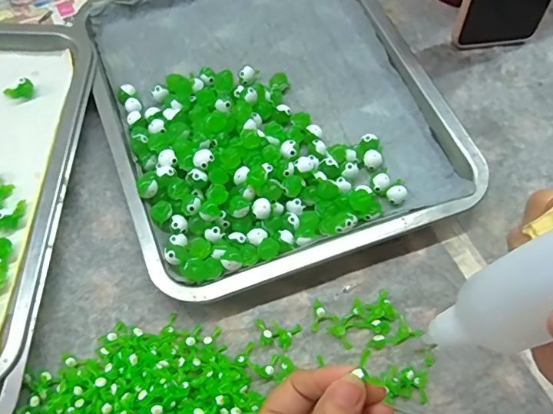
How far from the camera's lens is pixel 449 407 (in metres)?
0.30

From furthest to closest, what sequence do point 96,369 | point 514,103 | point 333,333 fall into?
point 514,103 > point 333,333 > point 96,369

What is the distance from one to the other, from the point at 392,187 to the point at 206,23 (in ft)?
0.78

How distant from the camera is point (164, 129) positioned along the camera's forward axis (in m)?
0.36

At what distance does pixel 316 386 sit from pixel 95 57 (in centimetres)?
32.9

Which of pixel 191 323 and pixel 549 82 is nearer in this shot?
pixel 191 323

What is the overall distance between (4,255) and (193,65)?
22.9cm

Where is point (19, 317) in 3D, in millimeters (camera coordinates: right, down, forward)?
(-171, 73, 285)

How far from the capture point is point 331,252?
13.19 inches

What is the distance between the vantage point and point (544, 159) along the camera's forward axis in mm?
398

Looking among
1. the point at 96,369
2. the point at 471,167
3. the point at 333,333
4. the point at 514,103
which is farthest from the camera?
the point at 514,103

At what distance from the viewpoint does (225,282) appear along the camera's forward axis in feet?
1.02

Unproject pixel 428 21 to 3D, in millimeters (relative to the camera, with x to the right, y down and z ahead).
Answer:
(139, -170, 466)

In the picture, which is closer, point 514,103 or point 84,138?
point 84,138

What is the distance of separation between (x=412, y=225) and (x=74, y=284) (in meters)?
0.25

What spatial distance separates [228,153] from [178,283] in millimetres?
106

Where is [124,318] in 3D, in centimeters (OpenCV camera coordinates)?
(-10.8, 8.0, 31.1)

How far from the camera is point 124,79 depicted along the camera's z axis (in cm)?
40.9

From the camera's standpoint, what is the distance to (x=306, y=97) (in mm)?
414

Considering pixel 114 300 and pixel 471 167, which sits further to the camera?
pixel 471 167

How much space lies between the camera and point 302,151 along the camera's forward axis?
0.38 meters

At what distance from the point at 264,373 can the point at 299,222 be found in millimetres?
111

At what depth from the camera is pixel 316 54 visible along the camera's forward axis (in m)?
0.44
